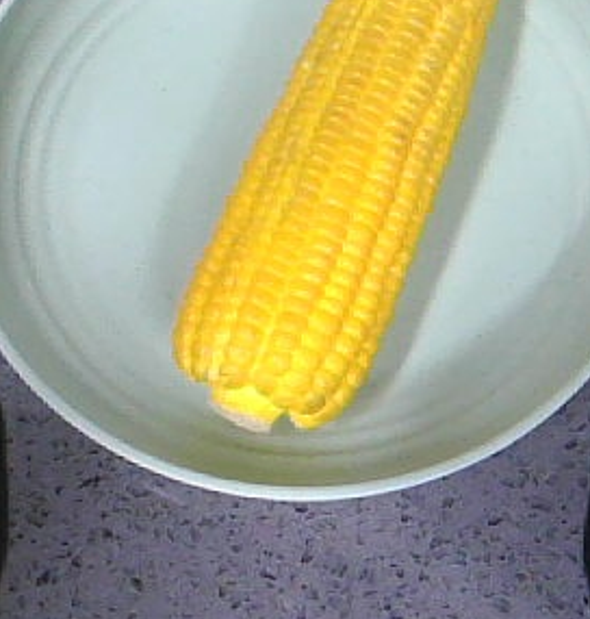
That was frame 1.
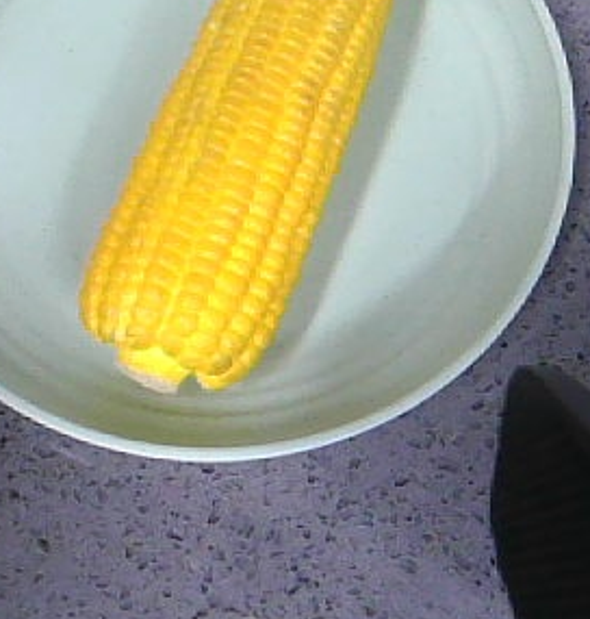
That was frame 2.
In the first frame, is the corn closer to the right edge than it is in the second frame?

Yes

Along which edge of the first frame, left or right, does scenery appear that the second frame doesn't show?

Left

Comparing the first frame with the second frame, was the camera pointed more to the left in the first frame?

Yes

